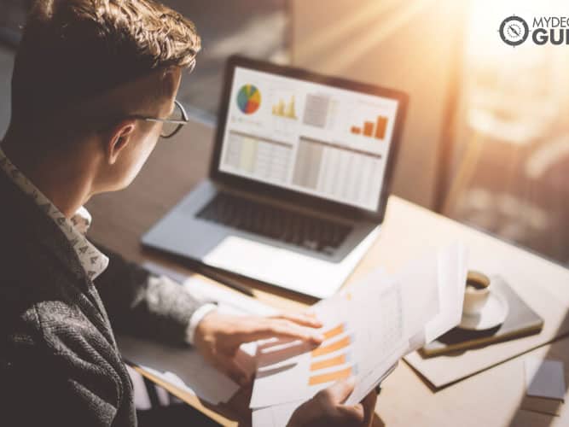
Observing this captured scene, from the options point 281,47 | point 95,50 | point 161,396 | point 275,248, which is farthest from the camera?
point 281,47

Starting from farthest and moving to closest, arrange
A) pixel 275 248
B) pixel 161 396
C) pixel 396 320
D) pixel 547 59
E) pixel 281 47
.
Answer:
pixel 281 47 > pixel 547 59 > pixel 161 396 > pixel 275 248 > pixel 396 320

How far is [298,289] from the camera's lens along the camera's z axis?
1.22m

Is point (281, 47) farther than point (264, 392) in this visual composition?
Yes

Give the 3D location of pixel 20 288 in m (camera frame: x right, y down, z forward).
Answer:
(-0.35, 0.10, 0.78)

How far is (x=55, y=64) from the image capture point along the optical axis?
2.62ft

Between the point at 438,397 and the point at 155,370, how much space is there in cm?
51

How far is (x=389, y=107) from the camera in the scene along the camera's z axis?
133cm

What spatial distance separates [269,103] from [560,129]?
2045 mm

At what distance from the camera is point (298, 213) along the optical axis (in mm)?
1421

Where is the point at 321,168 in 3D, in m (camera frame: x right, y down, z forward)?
(0.09, -0.11, 1.40)

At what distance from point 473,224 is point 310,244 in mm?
1466

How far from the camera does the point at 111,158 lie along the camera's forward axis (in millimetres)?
897

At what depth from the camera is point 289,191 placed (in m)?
1.44

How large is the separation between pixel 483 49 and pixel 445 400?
1390 millimetres

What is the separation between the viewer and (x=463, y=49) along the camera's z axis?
6.25ft

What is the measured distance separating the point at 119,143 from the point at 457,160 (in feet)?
7.21

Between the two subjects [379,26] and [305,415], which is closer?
[305,415]

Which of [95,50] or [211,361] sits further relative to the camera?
[211,361]

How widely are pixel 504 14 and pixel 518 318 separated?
89cm

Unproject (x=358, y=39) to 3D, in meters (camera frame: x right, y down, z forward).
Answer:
(0.25, -0.59, 2.02)

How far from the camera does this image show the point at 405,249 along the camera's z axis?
1353 mm

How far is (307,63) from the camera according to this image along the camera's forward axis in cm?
219
